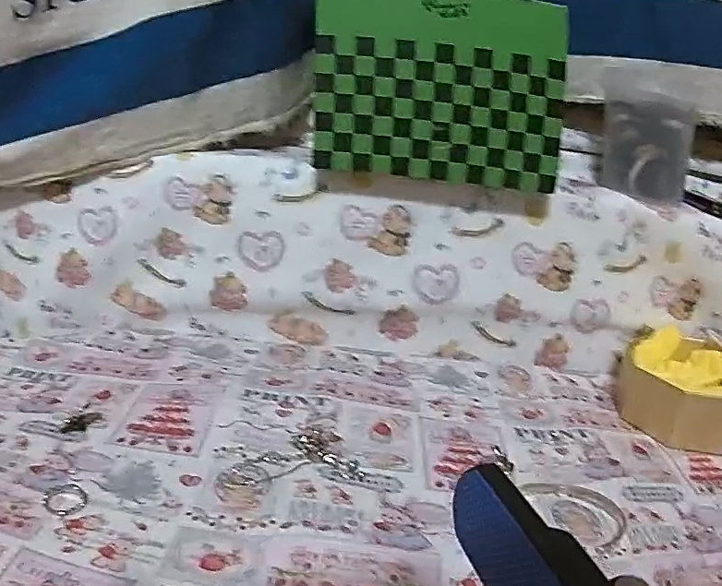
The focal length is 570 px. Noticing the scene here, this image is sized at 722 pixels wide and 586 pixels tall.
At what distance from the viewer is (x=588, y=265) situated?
41.6cm

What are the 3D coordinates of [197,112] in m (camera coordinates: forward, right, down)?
(0.392, -0.117, -0.135)

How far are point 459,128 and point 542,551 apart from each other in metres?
0.321

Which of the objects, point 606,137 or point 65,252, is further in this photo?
point 606,137

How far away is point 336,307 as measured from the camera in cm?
42.6

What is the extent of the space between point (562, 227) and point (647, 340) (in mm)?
117

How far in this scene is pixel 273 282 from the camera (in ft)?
1.369

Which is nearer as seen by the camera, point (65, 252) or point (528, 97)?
point (528, 97)

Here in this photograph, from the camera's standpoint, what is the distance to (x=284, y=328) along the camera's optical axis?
1.428 feet

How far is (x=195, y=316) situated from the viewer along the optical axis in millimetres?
429

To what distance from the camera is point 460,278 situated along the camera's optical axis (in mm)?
417

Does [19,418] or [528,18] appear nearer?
[19,418]

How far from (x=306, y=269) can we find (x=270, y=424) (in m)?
0.138

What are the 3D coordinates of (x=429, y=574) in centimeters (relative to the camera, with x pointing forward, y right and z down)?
(21.8, 3.5, 11.6)

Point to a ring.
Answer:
(66, 499)

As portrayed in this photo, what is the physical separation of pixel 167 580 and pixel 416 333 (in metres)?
0.281

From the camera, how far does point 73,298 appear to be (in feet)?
1.373

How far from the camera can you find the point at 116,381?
34.2cm
